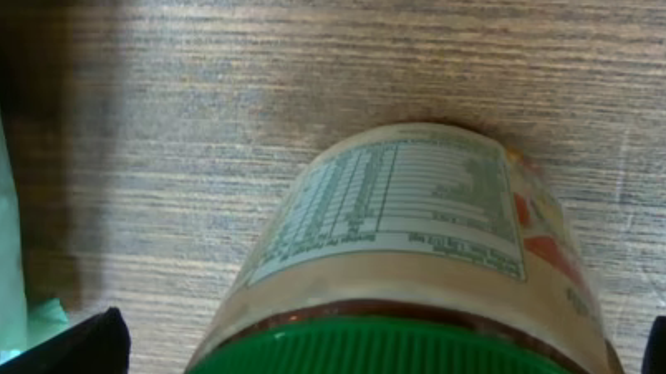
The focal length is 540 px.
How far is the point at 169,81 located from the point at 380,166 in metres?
0.06

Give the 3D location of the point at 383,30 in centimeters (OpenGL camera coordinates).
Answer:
(1.0, 3.2, -10.6)

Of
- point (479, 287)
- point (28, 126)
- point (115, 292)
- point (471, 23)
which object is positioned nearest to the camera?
point (479, 287)

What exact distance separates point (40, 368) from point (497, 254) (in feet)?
0.21

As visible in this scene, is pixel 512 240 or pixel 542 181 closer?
pixel 512 240

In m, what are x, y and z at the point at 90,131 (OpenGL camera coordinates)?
(-0.057, 0.014, -0.133)

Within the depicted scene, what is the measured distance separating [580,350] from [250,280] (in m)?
0.04

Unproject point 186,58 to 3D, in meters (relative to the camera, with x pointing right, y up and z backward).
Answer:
(-0.032, 0.028, -0.118)

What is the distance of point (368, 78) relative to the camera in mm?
112

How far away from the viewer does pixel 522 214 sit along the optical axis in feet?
0.28

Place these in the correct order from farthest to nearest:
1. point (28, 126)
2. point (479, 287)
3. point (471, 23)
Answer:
point (28, 126), point (471, 23), point (479, 287)

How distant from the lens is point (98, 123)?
0.13m

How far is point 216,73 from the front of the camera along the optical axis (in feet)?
0.39

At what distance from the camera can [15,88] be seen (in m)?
0.13

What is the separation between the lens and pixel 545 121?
0.11 m

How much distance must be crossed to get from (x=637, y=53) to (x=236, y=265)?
0.348 feet

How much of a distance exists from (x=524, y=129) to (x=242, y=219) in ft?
0.23

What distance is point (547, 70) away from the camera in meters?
0.10

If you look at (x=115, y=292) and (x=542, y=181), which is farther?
(x=115, y=292)

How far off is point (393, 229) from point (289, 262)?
0.58 inches

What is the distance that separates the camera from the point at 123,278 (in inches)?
6.03

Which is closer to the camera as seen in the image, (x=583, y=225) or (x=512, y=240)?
(x=512, y=240)

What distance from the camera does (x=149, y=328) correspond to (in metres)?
0.16
